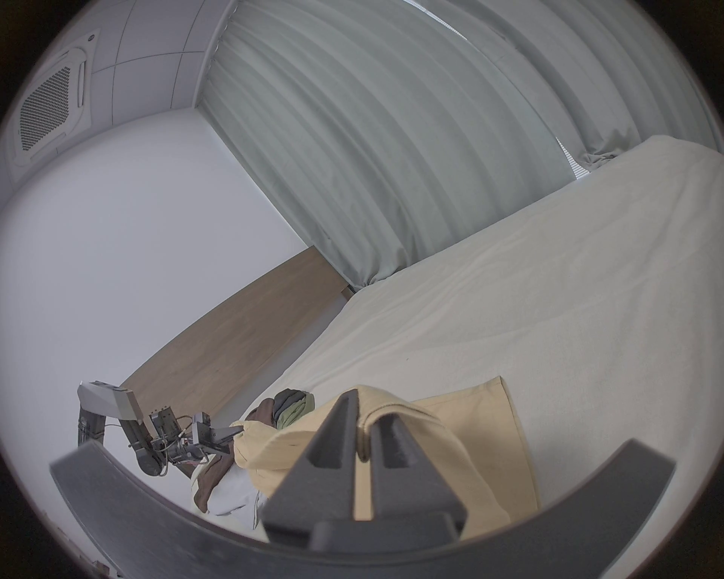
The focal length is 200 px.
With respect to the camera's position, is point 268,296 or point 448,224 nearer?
point 448,224

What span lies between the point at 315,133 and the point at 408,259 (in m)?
0.92

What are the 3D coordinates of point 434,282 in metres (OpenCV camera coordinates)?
(0.264, -0.029, 0.676)

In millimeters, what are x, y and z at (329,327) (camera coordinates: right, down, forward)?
(-177, 211, 1084)

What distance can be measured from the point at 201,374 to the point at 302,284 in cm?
76.8

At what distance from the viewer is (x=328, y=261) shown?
1.39 m

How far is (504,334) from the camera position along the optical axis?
275 millimetres

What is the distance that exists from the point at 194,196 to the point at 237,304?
85.7 centimetres

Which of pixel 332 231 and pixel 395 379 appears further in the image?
pixel 332 231

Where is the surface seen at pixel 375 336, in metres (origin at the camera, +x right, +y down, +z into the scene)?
(0.046, 0.147, 0.614)

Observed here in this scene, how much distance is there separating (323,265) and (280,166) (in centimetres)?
76.4

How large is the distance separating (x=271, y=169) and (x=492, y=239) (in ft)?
4.77

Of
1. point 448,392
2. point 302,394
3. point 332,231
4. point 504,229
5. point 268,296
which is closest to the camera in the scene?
point 448,392

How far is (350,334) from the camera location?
2.515ft

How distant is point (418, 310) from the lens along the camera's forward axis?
56.6cm

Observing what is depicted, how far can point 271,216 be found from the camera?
1.34 m

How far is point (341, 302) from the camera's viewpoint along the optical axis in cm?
138.9

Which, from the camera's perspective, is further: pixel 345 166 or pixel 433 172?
pixel 345 166

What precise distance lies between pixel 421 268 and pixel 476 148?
600 millimetres

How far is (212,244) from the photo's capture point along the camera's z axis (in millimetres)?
1009

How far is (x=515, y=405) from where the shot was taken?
173 mm

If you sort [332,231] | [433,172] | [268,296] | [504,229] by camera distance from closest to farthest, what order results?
[504,229] < [433,172] < [268,296] < [332,231]

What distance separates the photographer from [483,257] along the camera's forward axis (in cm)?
55.6
